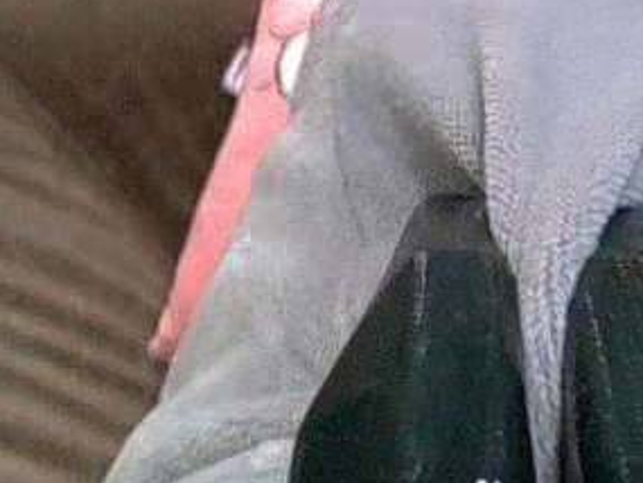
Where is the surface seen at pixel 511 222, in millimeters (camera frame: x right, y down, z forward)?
(16, -2, 79)

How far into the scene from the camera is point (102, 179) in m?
0.631

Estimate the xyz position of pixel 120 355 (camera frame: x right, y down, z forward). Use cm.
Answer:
(-12.0, 6.7, 59.4)

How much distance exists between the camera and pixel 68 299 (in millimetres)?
580

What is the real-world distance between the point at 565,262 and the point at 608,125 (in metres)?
0.021

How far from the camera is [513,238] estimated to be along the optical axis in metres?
0.078

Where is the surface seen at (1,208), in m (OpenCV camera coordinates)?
(-0.186, -0.021, 0.569)

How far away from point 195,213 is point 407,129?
551 mm

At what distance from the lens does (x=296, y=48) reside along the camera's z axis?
591 millimetres

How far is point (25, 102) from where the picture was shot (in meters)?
0.603

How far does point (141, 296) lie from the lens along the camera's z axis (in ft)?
2.047

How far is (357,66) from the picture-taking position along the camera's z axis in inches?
4.86

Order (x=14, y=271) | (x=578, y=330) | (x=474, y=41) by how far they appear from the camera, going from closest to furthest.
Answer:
(x=578, y=330), (x=474, y=41), (x=14, y=271)

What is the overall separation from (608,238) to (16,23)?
0.590 metres

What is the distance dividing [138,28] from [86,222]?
0.442 ft

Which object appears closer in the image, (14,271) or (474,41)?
(474,41)

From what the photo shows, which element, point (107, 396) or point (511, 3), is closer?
point (511, 3)

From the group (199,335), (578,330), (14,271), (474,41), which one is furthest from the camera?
(14,271)

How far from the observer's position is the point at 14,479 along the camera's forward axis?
502 millimetres

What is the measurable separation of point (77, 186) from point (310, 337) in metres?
0.517

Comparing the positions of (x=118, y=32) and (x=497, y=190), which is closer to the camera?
(x=497, y=190)

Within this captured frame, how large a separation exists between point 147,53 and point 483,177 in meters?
0.574

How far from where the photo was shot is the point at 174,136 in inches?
25.35
